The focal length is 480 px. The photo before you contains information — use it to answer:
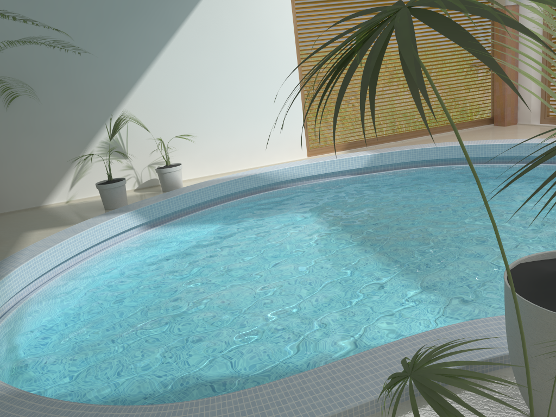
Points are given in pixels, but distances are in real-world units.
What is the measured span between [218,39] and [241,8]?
24.5 inches

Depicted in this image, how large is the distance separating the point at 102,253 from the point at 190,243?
1.06 m

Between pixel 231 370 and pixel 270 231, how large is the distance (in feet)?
9.05

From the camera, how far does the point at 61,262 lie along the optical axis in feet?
16.9

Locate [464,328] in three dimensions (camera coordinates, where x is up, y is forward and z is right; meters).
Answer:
(-0.66, 2.64, 1.02)

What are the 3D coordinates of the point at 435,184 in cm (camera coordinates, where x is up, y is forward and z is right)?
(34, 685, 224)

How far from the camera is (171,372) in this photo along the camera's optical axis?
3172mm

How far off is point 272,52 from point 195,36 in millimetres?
1289

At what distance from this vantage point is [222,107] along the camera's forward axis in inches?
311

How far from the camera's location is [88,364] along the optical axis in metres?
3.39

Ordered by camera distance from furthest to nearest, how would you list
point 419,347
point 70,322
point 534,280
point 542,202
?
point 542,202 → point 70,322 → point 419,347 → point 534,280

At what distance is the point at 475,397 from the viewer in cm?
223

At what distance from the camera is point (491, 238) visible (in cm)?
472

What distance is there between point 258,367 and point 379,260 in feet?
6.08

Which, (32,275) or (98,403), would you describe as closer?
(98,403)

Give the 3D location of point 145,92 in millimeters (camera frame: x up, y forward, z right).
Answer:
(1811, 7485, -2064)

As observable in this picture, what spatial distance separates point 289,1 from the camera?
7.85 meters

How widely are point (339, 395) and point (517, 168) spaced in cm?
614

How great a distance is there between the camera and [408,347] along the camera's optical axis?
254cm

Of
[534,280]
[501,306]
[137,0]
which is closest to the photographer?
[534,280]

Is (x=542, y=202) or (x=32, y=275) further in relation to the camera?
(x=542, y=202)

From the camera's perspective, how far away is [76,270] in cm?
526

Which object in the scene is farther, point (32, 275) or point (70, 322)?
point (32, 275)
